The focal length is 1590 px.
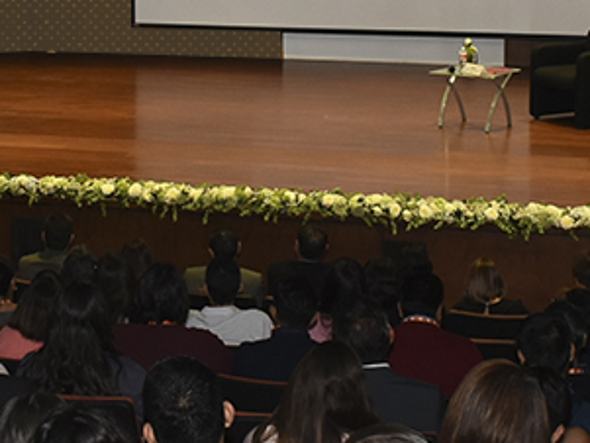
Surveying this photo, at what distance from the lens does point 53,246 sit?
7.04 meters

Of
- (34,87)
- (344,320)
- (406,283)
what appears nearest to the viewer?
(344,320)

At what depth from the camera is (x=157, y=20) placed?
14211 millimetres

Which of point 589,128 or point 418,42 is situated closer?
point 589,128

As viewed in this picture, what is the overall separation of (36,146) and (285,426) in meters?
6.16

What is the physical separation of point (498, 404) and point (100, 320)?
4.63 feet

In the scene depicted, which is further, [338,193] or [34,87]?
[34,87]

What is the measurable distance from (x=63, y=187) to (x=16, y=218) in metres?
0.32

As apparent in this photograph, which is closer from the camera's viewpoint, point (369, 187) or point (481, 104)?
point (369, 187)

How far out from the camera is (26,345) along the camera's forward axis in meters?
4.94

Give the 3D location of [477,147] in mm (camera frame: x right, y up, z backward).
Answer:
(1106, 448, -9754)

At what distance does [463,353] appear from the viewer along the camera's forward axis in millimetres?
5103

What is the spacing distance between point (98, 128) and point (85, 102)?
1322 mm

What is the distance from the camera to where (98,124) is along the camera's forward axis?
10.6 meters

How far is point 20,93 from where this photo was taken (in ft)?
40.1

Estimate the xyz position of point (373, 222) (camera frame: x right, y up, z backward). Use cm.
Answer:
(39, 0, -791)

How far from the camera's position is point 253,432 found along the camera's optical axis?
3904mm

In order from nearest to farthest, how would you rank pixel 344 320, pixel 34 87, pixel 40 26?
pixel 344 320
pixel 34 87
pixel 40 26

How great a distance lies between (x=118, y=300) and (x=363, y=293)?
0.87 metres

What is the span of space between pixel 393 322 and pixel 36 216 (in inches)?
121

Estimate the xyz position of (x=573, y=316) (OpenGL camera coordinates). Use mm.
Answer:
(907, -310, -5276)

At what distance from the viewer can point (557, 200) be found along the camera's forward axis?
8061mm

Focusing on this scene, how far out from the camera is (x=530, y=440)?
3.42 metres
